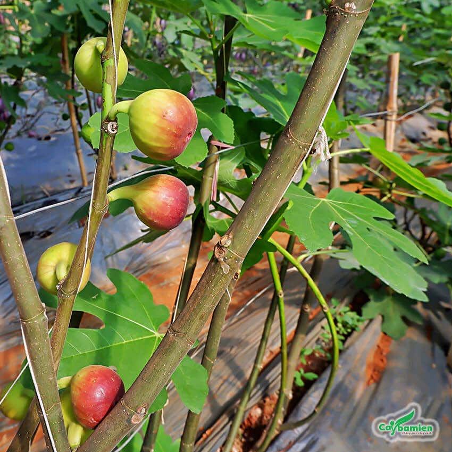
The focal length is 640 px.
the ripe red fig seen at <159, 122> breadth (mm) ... 47
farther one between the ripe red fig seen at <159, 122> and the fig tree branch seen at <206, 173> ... fig tree branch
